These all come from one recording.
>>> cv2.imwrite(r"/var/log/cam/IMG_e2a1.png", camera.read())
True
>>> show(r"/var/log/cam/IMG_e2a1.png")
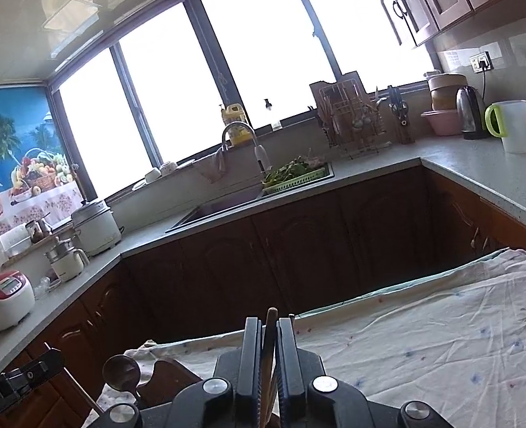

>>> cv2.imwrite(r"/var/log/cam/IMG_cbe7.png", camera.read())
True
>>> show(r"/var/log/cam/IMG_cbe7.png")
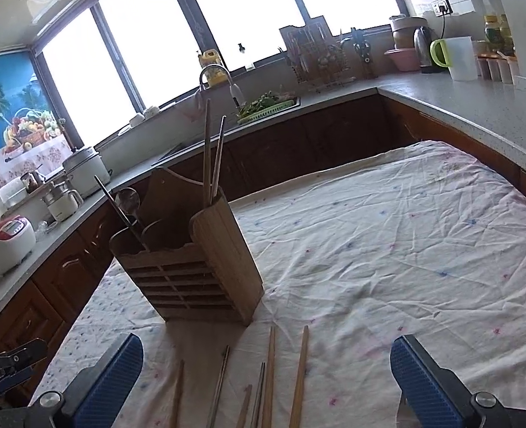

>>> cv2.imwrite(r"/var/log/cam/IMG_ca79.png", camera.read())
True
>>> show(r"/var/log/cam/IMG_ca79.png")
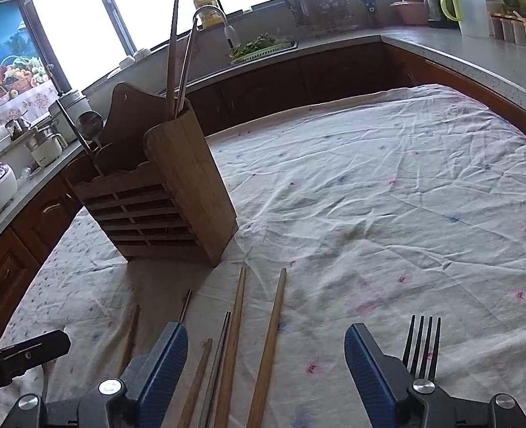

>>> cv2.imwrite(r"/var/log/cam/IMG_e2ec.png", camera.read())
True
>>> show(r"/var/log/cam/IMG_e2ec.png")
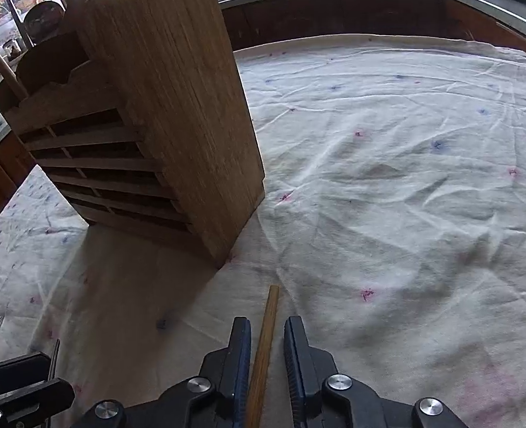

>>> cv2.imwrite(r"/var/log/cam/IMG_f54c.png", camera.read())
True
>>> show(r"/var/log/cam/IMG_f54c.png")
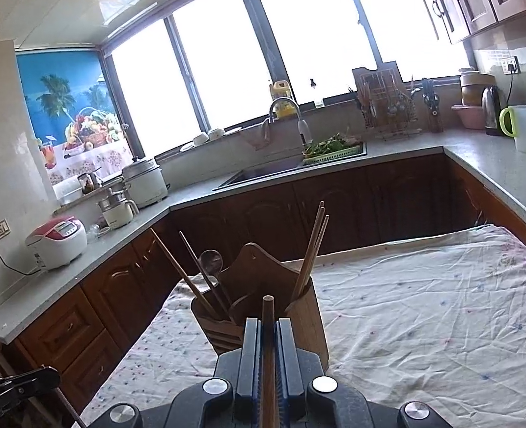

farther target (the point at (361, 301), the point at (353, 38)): The point at (353, 38).
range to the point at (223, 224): 5 feet.
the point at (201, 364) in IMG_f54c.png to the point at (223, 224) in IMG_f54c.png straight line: 4 feet.
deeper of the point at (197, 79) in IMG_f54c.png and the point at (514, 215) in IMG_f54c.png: The point at (197, 79) in IMG_f54c.png.
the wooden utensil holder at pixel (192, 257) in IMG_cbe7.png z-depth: 1 foot.
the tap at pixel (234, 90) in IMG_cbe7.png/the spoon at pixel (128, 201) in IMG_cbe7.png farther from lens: The tap.
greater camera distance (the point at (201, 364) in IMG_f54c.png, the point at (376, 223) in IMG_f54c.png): The point at (376, 223) in IMG_f54c.png.
